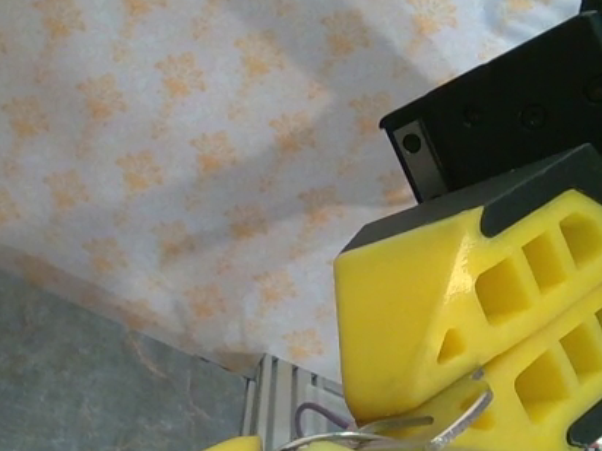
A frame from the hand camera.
From the camera's viewpoint, is the point at (466, 168) closer in than the point at (28, 132)?
A. No
B. Yes
B

From this vantage point, how far off is the point at (481, 5)?
A. 107.2 cm
B. 62.1 cm
B

does the camera sit more than 9 cm from the point at (374, 235)
A. Yes
B. No
A

